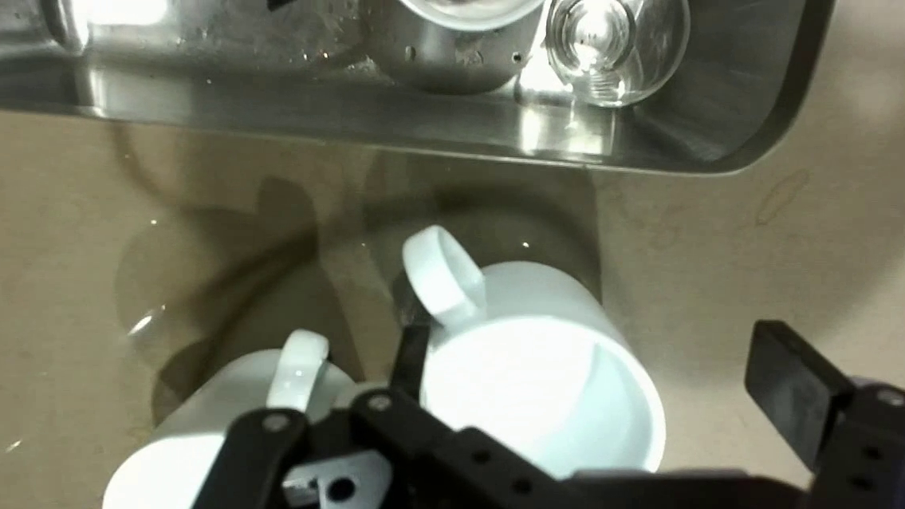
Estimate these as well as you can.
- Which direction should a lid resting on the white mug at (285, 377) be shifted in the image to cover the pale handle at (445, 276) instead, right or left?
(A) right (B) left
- (A)
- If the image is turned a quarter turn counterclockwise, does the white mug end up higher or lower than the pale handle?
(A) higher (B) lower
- (B)
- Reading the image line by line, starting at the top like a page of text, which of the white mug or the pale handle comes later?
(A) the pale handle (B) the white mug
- (B)
